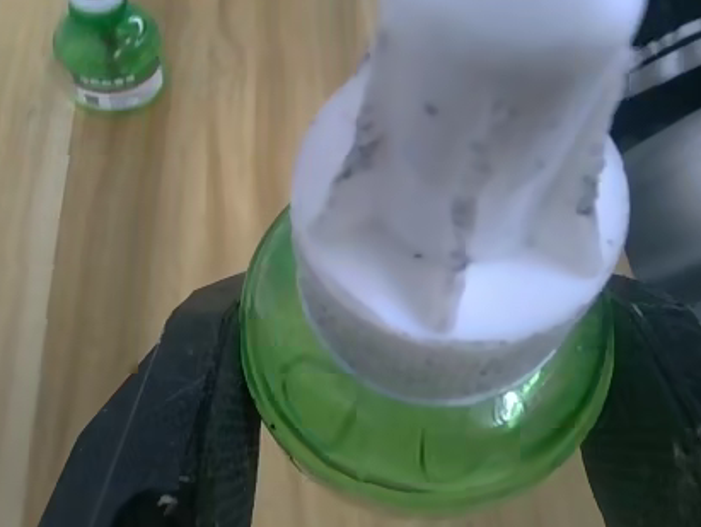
**Question:** Distance of the liquid bottle seen at (110, 41) from the lens? Give it in cm. Roughly is fine.
**Answer:** 26 cm.

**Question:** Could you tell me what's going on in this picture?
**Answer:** A gripper with dark fingers is holding a green, see-through container with a scuffed white top, while a smaller-looking green bottle stands in the background.

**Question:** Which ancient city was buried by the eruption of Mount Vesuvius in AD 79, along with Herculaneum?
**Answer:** Pompeii was buried in that eruption.

**Question:** Camera-to-pixel (31, 103) range? Give it in cm. Roughly is fine.
**Answer:** 29 cm.

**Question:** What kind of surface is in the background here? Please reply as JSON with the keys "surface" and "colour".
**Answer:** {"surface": "wood-grain", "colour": "light brown"}

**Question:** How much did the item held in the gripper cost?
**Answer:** The photo can't tell me what it cost.

